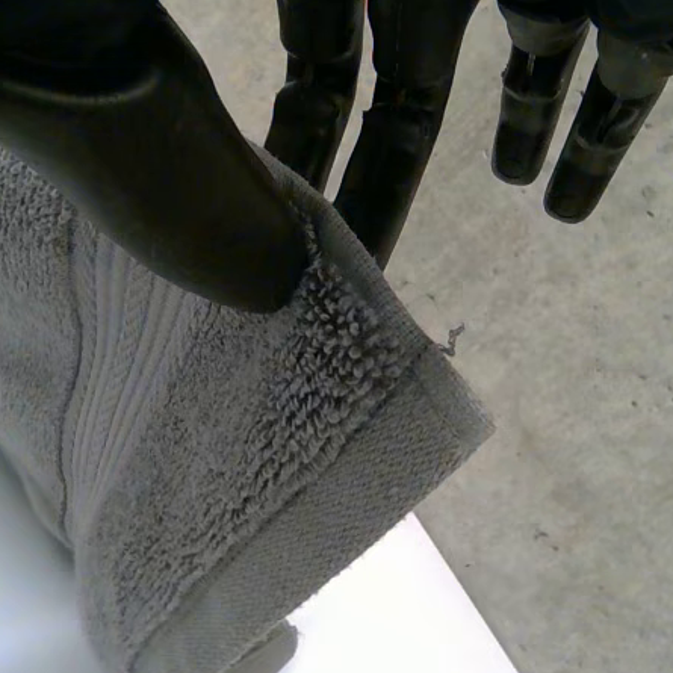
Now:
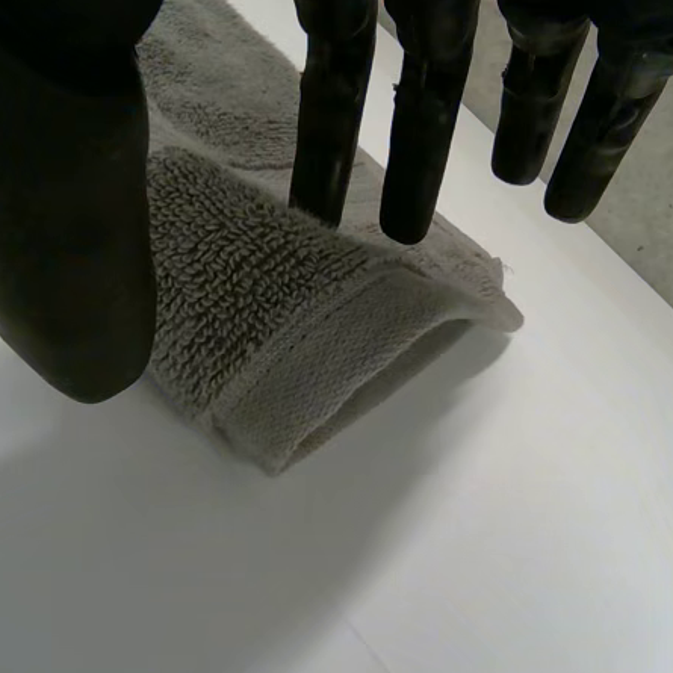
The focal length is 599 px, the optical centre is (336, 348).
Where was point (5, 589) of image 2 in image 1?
out of view
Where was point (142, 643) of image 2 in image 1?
out of view
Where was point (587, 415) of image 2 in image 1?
out of view
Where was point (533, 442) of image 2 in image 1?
out of view
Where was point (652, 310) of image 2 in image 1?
[460, 636]
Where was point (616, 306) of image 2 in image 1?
[422, 636]
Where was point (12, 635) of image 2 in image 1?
out of view
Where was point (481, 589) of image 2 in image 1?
out of view
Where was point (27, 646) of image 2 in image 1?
out of view
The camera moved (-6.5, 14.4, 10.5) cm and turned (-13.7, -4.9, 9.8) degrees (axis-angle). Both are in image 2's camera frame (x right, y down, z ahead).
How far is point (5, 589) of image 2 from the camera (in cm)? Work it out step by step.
In image 1: out of view, so can't triangulate
Depth ~ 16.4 cm
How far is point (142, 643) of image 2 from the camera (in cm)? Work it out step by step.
In image 1: out of view, so can't triangulate
Depth ~ 17.3 cm
